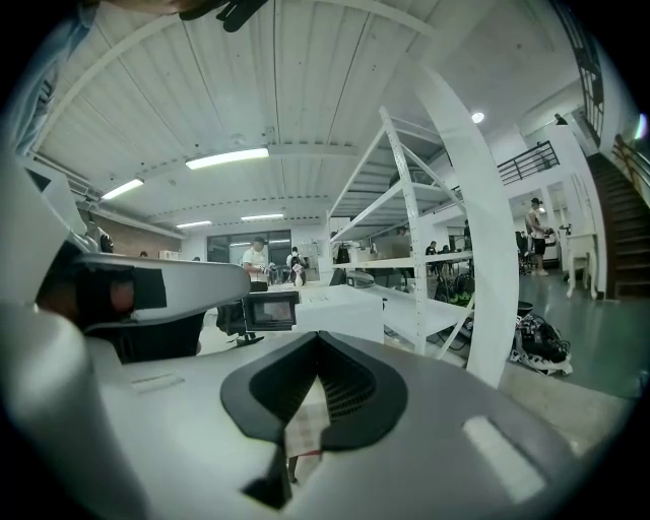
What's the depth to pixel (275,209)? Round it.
412 centimetres

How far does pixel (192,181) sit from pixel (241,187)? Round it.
102 centimetres

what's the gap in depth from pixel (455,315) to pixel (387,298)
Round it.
71 centimetres

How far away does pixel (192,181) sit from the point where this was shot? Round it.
230 centimetres

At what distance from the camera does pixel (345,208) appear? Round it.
219 centimetres

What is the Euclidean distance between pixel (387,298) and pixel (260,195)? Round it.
353 centimetres

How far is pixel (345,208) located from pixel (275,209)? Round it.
261 centimetres

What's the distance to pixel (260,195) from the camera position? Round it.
347 centimetres

